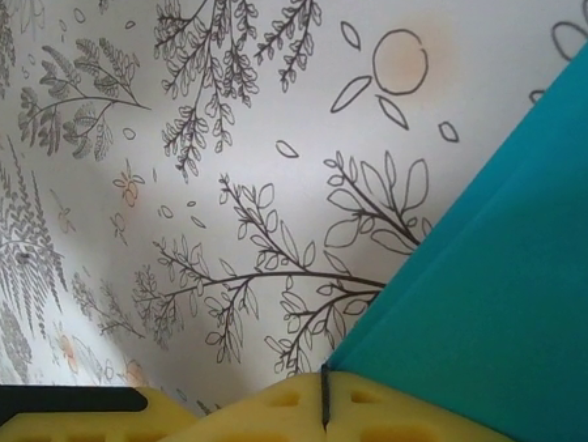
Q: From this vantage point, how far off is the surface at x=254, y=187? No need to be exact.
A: ~99mm
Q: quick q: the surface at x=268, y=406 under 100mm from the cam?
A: Yes
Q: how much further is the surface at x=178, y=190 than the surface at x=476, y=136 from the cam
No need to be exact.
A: ~60mm
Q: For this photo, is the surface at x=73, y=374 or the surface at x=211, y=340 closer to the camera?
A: The surface at x=211, y=340
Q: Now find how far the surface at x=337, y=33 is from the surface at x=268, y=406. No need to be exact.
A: ~57mm
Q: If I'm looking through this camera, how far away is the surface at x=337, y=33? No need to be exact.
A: ~74mm
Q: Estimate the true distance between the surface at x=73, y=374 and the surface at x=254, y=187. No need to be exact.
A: ~177mm
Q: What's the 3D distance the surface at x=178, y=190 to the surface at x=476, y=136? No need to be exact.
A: ~78mm
